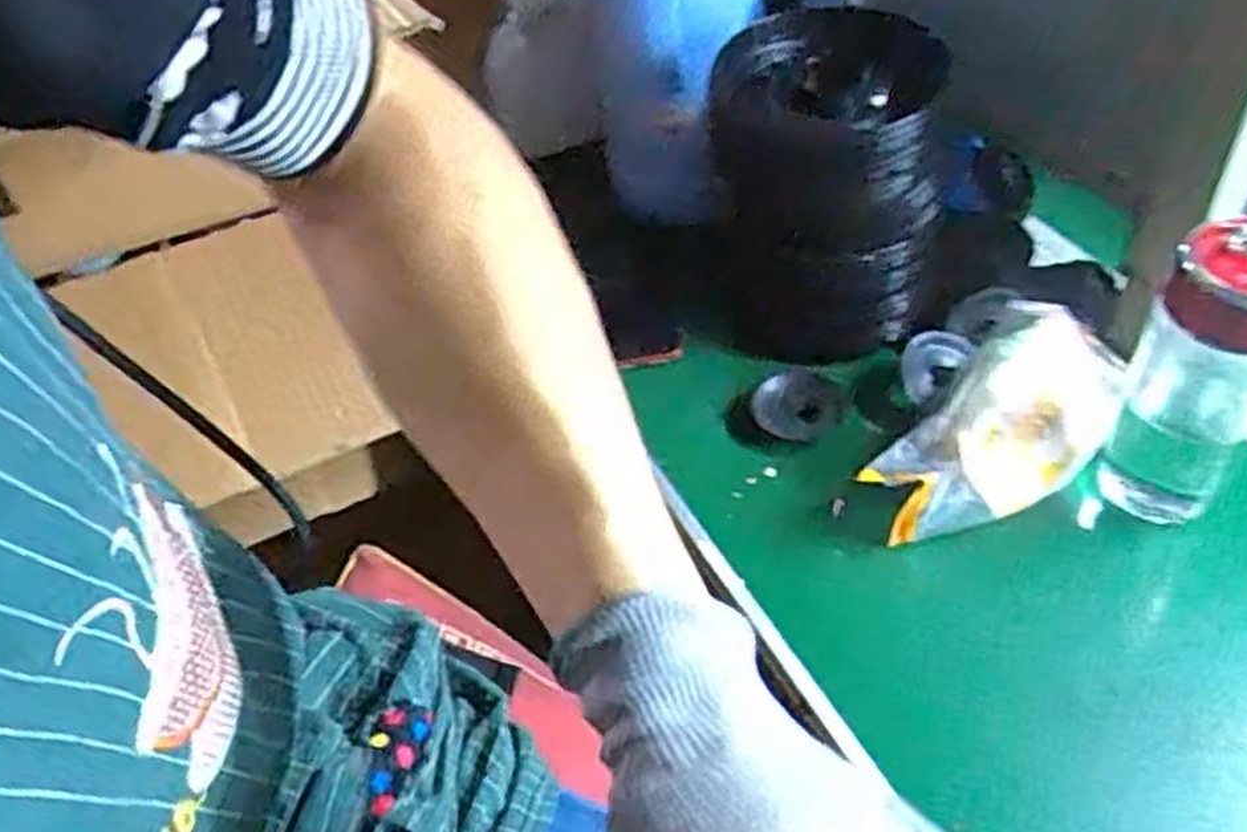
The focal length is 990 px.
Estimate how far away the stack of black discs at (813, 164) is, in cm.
65.4
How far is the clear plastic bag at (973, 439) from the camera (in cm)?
59.3
